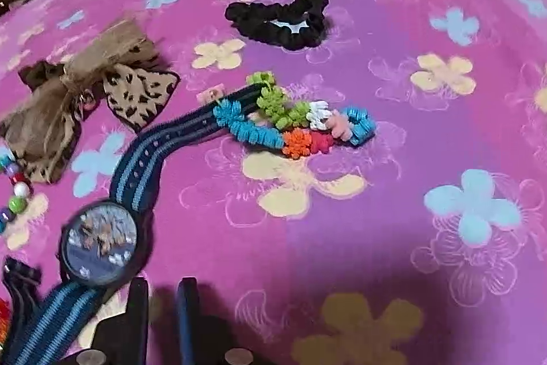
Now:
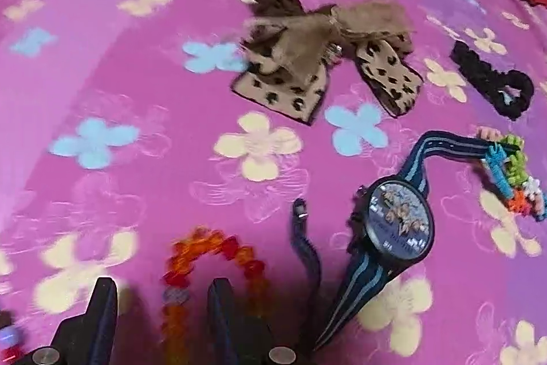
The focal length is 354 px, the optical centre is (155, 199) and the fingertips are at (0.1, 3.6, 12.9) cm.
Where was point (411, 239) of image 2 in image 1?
[113, 256]
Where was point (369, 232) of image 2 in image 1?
[67, 266]
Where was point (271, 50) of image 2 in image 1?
[20, 135]
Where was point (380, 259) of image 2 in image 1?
[89, 285]
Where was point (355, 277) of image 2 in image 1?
[51, 314]
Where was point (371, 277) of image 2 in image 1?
[71, 307]
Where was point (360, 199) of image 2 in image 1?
[63, 237]
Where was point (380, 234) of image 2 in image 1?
[77, 263]
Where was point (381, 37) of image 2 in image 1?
[112, 63]
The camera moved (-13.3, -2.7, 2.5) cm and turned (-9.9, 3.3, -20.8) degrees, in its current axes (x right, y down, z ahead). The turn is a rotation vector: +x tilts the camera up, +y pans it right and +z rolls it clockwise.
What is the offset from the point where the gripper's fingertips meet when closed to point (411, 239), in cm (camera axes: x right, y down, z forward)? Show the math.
Match in image 1: (113, 256)
Lens distortion: too large to triangulate
Depth ≈ 11.6 cm
Right of the camera ≈ 10.4 cm
Down from the camera ≈ 1.6 cm
From the fingertips = (right, down, depth) - fingertips = (10.4, 1.6, 11.6) - (0.1, 3.6, 12.9) = (10.3, -2.0, -1.3) cm
Between the fingers? no
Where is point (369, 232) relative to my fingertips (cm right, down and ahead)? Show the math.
Match in image 1: (67, 266)
Lens distortion: too large to triangulate
Depth ≈ 11.9 cm
Right of the camera ≈ 8.3 cm
Down from the camera ≈ 1.3 cm
From the fingertips = (right, down, depth) - fingertips = (8.3, 1.3, 11.9) - (0.1, 3.6, 12.9) = (8.2, -2.3, -1.0) cm
Between the fingers? no
